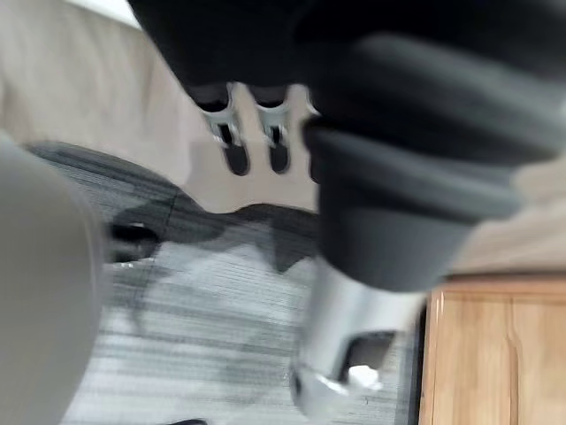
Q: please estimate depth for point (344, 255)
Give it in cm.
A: Approx. 6.3 cm.
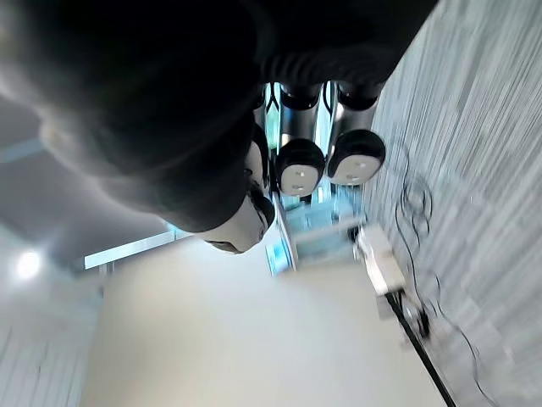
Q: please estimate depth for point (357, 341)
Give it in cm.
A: Approx. 206.4 cm.
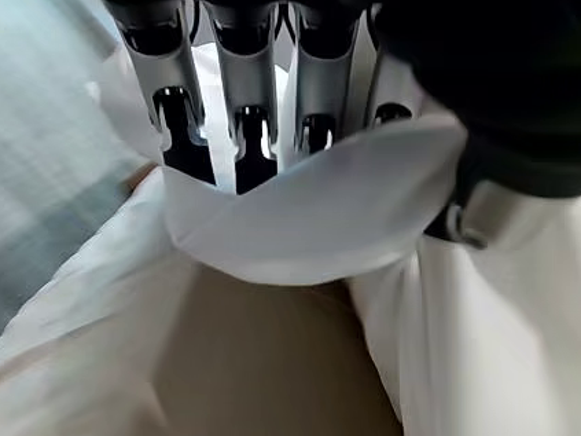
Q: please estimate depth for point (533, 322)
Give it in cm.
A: Approx. 16.4 cm.
